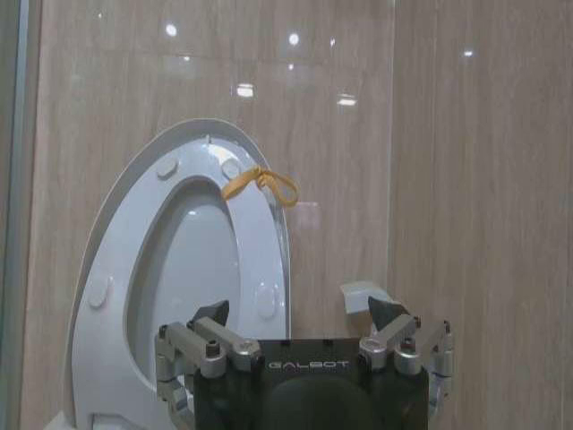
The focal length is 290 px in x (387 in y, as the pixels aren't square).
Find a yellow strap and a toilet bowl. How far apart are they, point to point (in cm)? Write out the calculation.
Yellow strap: at (265, 178), depth ≈ 54.9 cm
Toilet bowl: at (174, 250), depth ≈ 57.9 cm
Offset across the image ≈ 21.3 cm
Depth offset = 57.9 − 54.9 = 3.0 cm
Distance = √(offset across the image² + depth offset²) = √(21.3² + 3.0²) = 21.5 cm
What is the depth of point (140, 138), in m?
0.718
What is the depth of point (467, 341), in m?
0.377
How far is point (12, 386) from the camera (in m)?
0.659
